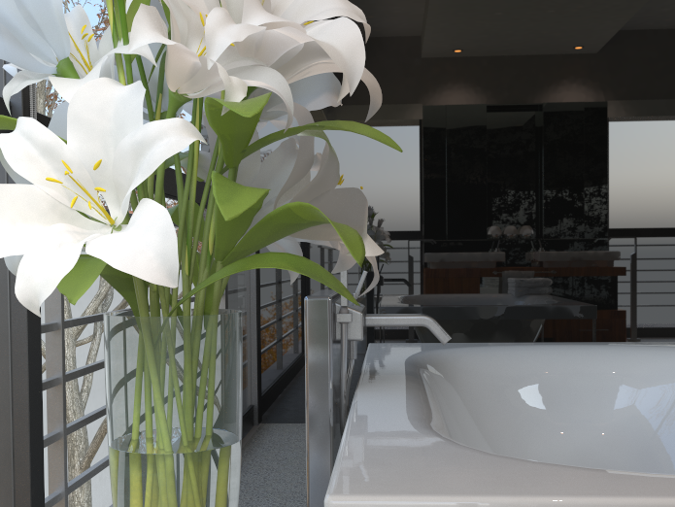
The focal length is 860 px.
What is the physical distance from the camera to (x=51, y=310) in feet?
11.4

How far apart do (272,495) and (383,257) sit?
157 cm

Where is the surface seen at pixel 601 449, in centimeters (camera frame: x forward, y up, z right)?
(266, -61, 82)

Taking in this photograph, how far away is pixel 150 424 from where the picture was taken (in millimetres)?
819

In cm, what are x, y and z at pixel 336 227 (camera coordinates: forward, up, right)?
(77, 2, 0)

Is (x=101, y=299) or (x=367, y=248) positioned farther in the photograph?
(x=101, y=299)

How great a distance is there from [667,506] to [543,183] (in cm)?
322

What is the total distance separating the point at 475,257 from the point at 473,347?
4.47ft

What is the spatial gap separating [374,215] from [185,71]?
3.43 m

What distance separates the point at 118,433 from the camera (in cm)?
84

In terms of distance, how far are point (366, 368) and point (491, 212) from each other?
2.02 meters

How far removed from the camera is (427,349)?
2.76 meters

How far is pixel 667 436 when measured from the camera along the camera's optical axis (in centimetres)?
261

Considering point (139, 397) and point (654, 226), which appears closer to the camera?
point (139, 397)

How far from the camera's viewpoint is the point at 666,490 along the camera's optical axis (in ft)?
3.46

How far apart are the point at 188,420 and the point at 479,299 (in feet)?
11.2

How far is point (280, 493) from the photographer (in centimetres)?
290

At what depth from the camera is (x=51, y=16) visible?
79cm

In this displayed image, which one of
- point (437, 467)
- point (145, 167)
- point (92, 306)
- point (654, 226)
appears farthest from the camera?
point (92, 306)

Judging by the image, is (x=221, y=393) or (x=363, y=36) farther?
(x=363, y=36)

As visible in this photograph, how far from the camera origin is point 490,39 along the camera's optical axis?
13.6 ft

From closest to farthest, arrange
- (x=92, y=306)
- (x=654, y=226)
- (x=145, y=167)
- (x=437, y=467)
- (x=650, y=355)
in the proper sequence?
1. (x=145, y=167)
2. (x=437, y=467)
3. (x=650, y=355)
4. (x=654, y=226)
5. (x=92, y=306)

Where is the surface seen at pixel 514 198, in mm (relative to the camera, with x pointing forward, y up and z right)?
(4118, 260, 842)
